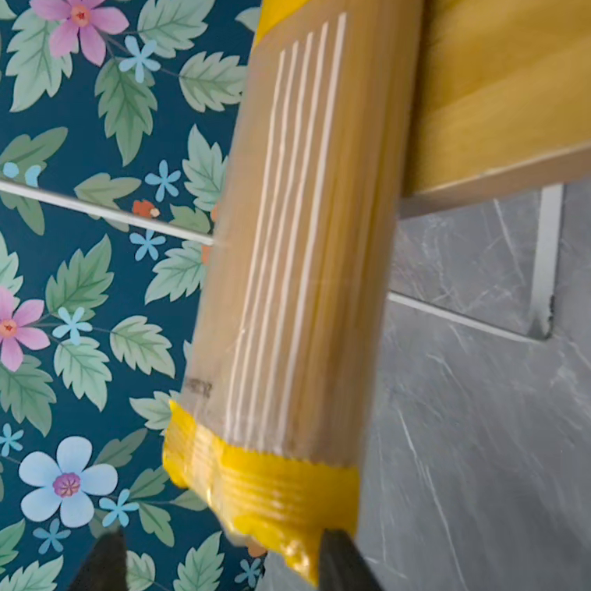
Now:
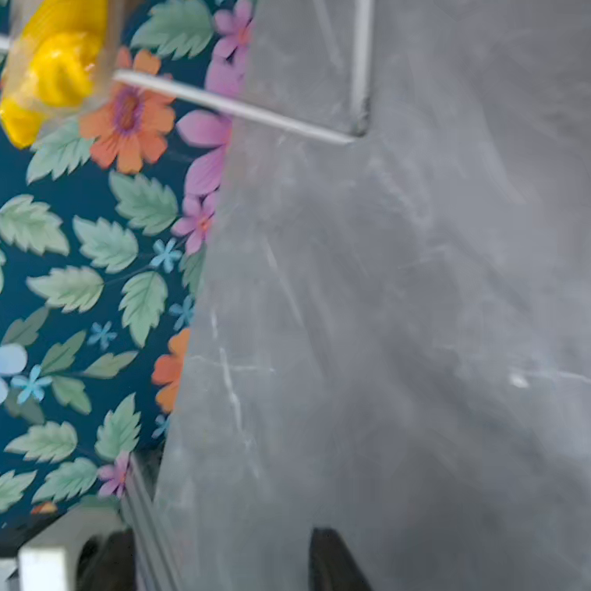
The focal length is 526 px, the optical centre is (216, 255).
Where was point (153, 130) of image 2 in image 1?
hidden
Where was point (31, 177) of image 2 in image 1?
[149, 298]
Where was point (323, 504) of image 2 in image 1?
out of view
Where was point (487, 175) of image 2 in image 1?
out of view
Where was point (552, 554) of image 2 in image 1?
out of view
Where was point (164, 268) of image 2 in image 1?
hidden
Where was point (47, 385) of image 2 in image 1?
[134, 511]
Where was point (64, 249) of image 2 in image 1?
[169, 373]
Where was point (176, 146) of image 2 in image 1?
hidden
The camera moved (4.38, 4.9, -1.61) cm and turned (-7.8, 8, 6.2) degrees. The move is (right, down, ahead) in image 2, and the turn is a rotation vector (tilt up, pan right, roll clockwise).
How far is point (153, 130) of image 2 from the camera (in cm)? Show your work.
Match in image 1: hidden, so can't triangulate
Estimated depth ≈ 50.6 cm
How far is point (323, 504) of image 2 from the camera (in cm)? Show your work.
Match in image 1: out of view, so can't triangulate
Estimated depth ≈ 30.0 cm
